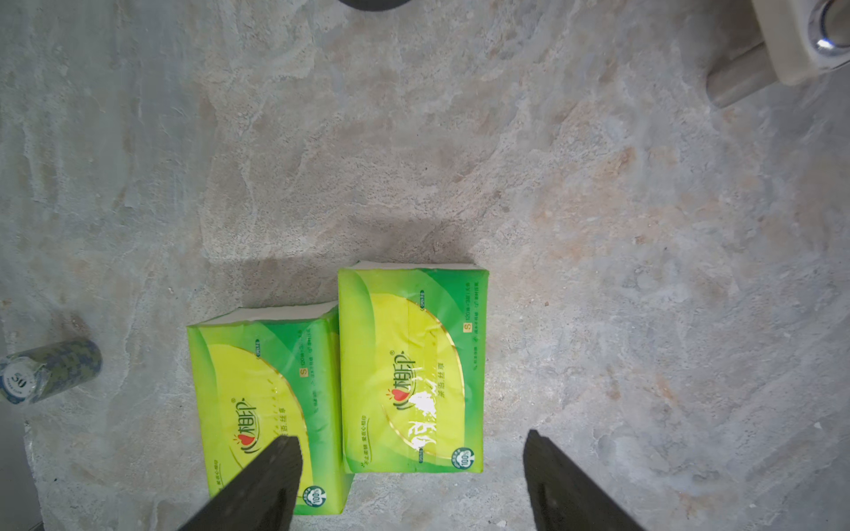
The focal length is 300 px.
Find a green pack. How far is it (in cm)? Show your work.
Pixel: (264, 352)
Edge pixels: (200, 419), (339, 406)
Size in pixels = √((339 - 200)² + (419 - 406)²) = 140 px
Physical size ≈ 9.4 cm
Depth = focal length · physical size / size in pixels = 300 · 9.4 / 140 = 20.1 cm
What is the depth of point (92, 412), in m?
0.274
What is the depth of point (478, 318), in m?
0.186
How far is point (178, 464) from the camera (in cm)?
27.5
